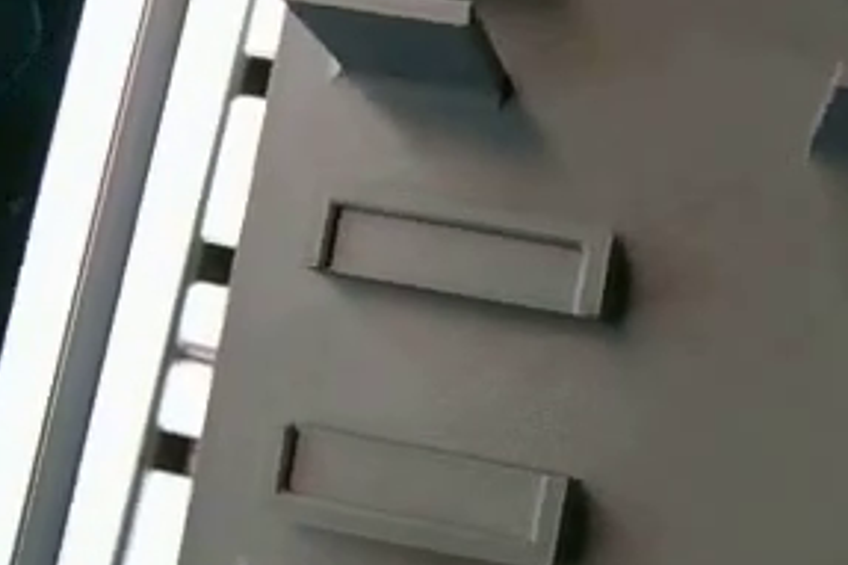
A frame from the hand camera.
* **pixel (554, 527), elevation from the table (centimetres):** 1.9
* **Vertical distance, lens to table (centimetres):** 23.3
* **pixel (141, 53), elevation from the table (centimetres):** 0.0
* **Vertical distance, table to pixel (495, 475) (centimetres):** 1.6
